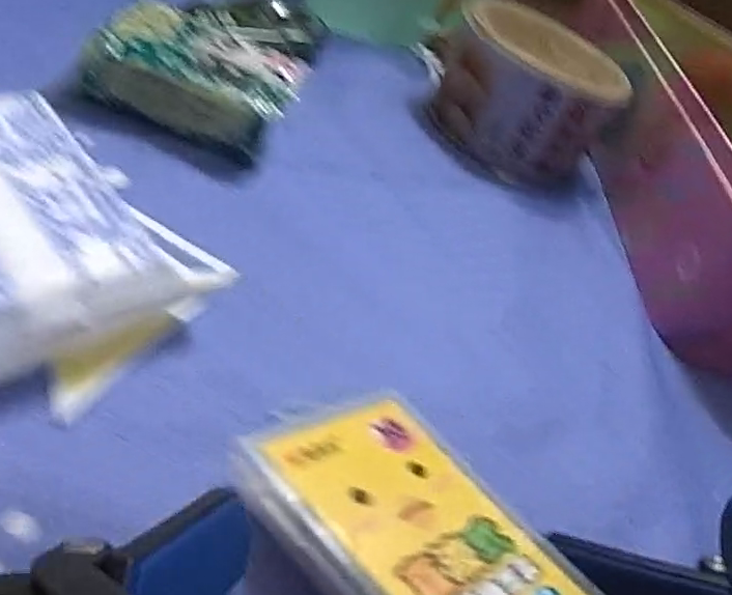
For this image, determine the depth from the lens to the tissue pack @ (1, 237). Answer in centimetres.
around 17.8 cm
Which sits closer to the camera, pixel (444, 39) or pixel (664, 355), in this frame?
pixel (664, 355)
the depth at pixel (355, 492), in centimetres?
around 15.9 cm
